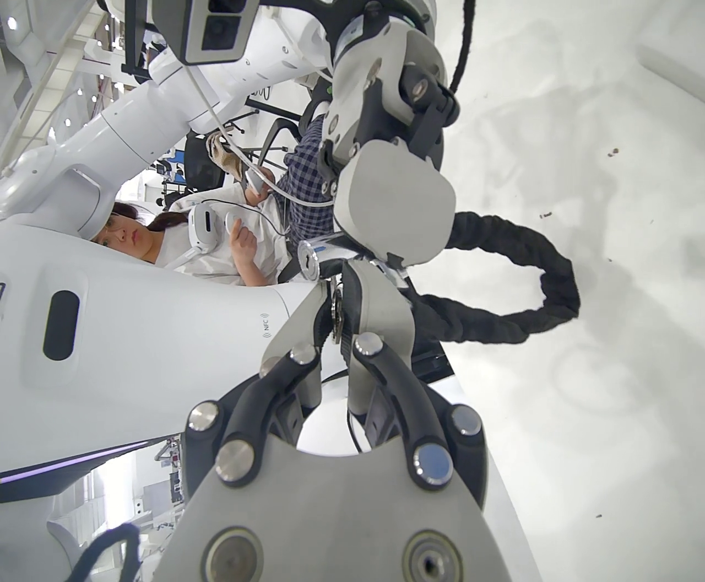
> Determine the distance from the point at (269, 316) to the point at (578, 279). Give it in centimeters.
Around 39.4 cm, point to point.
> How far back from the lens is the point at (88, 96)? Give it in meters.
The point at (88, 96) sits about 4.248 m away.
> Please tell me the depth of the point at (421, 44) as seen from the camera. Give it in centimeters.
Roughly 12.1 cm.
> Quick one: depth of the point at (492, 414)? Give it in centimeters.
That's 34.8 cm.
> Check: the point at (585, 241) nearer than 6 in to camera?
No.
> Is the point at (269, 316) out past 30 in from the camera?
No.
